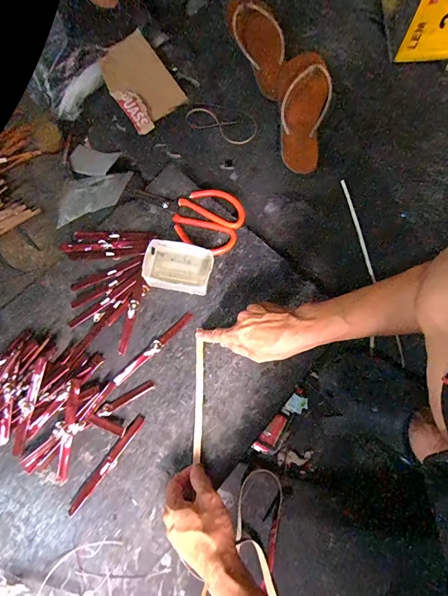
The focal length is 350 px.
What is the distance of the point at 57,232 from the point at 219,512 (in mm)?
494

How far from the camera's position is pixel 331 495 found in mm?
511

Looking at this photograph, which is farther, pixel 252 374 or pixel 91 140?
pixel 91 140

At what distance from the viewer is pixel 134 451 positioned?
0.51m

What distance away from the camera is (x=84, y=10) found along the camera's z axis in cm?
64.4

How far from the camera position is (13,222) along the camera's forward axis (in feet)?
2.09

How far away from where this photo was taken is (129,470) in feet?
1.65

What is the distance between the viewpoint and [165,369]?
54.5cm

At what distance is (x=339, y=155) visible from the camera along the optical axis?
2.274 ft

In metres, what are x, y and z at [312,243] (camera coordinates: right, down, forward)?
(0.158, -0.097, 0.628)

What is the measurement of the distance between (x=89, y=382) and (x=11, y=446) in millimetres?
133

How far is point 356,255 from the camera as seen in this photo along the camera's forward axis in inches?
24.50

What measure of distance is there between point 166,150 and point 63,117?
21.4 centimetres

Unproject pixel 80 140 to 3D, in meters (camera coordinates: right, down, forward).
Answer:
(-0.281, -0.308, 0.693)

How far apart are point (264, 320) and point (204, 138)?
0.40 meters

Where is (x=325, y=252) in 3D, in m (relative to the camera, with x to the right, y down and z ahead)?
(0.178, -0.079, 0.621)

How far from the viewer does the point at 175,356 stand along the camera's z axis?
54.9cm

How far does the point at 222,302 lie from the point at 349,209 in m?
0.30

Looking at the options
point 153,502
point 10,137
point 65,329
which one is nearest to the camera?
point 153,502

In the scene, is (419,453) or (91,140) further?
(91,140)

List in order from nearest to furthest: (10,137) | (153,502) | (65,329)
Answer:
(153,502) < (65,329) < (10,137)

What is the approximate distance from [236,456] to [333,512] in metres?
0.15

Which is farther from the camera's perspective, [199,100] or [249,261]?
[199,100]
